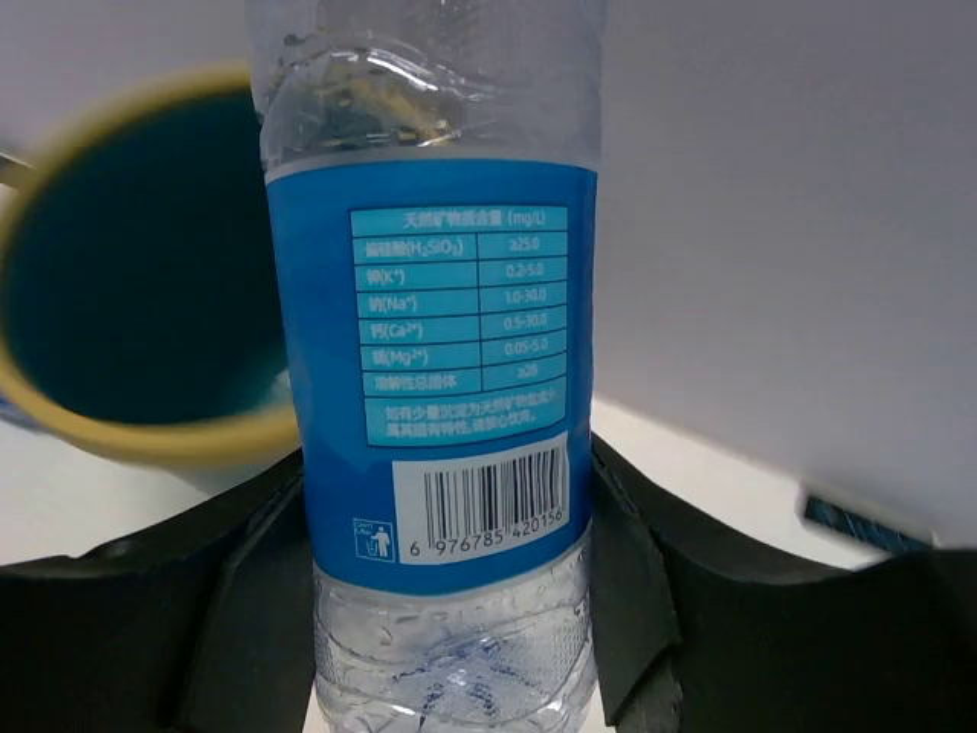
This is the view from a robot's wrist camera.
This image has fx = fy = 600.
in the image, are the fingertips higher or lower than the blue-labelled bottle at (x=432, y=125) lower
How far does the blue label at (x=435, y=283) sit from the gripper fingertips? 7.3 centimeters
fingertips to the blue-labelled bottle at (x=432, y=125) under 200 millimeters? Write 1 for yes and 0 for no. 1
